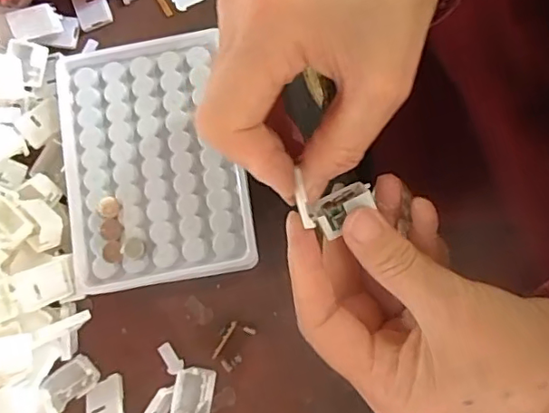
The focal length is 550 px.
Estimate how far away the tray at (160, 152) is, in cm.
30.5
